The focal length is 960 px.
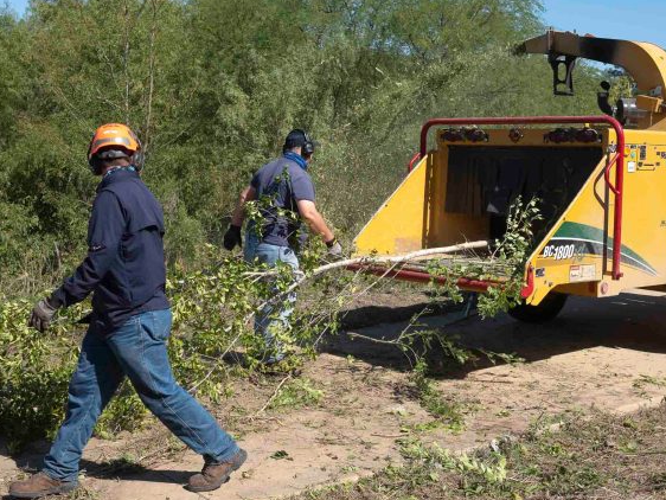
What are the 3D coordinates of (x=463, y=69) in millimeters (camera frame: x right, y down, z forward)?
(2060, -2842, 15143)

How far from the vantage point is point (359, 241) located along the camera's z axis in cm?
827

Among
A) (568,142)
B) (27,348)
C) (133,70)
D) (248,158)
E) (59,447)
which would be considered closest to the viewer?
(59,447)

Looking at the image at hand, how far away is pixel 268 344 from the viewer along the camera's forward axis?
667 cm

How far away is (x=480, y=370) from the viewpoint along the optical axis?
799 cm

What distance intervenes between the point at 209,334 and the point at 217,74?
30.9 ft

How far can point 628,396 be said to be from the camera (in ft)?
23.6

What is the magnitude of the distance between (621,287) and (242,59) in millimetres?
9684

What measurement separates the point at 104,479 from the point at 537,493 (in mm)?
2352

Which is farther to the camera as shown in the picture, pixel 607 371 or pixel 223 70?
pixel 223 70

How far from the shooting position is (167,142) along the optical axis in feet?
39.7

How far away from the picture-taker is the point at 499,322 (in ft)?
32.0

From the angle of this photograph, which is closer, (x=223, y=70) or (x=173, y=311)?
(x=173, y=311)

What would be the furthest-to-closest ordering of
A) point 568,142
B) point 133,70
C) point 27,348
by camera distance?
point 133,70 → point 568,142 → point 27,348

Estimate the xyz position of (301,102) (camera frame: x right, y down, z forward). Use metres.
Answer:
(-0.46, -2.15, 14.05)

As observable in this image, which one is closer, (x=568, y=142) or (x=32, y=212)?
(x=568, y=142)

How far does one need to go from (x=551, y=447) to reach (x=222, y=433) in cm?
208

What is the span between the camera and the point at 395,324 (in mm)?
9596

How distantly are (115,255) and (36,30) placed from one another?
1099 centimetres

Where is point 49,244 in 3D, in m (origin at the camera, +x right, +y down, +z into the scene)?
(-3.46, -0.06, 11.83)

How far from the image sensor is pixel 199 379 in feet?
20.8

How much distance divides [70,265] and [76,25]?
290cm

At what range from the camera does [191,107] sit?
13403 millimetres
